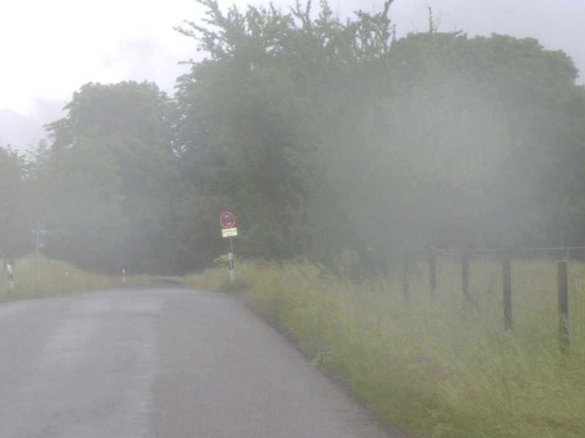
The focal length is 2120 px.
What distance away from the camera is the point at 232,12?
5611 cm

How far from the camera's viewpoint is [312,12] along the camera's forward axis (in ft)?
187

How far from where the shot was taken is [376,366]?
69.5ft

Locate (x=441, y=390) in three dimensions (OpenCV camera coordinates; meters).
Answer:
(1.05, 1.21, 15.08)

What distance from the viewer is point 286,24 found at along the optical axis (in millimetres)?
55058

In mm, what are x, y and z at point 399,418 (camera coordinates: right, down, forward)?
(887, 1635, 17479)

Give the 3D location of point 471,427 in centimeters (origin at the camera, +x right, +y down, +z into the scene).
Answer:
(123, 142, 1464)

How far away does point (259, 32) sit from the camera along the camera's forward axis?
5616 cm

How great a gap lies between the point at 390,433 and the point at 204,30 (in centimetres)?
4360

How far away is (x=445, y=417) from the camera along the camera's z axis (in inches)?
660

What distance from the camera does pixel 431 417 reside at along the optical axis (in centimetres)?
1689

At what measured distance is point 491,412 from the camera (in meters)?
12.9

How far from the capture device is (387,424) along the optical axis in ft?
54.0
